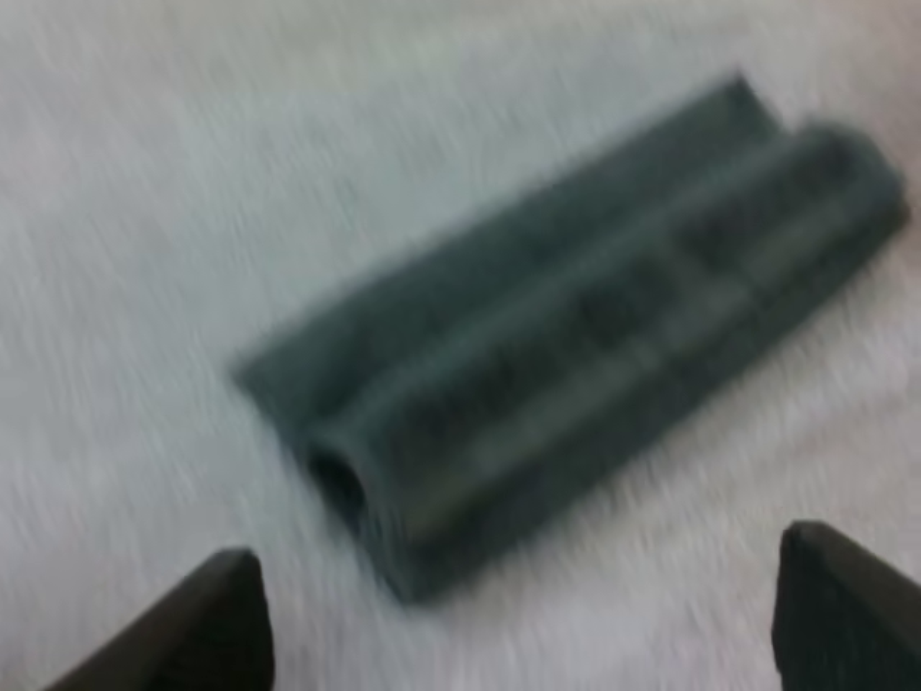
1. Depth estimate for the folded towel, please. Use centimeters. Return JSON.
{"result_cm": 36.1}
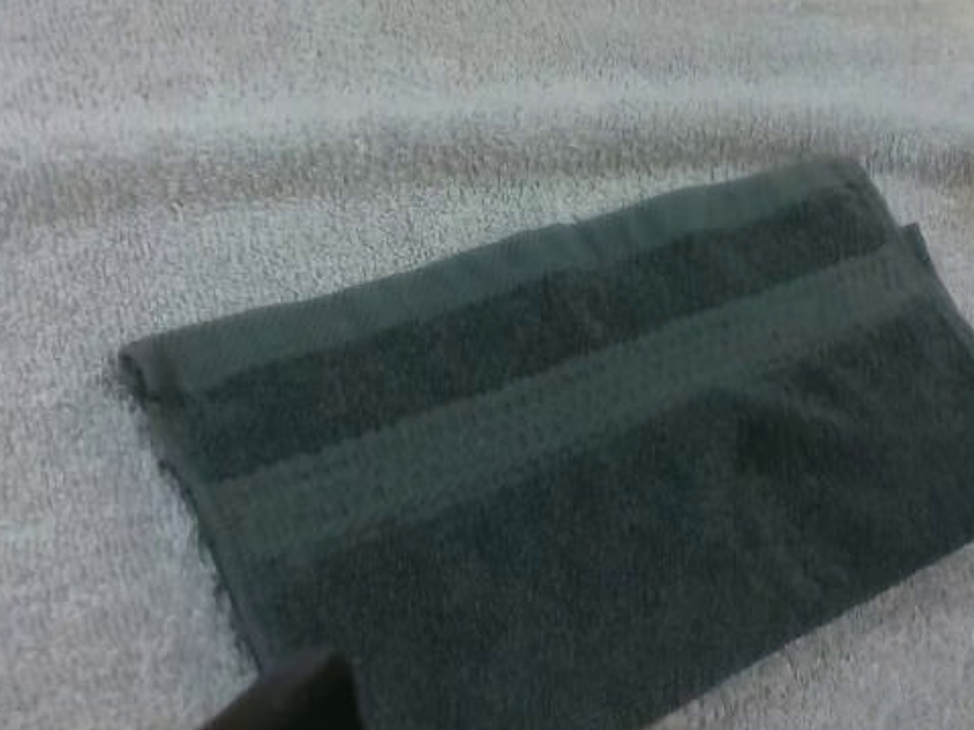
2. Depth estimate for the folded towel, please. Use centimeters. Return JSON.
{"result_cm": 38.1}
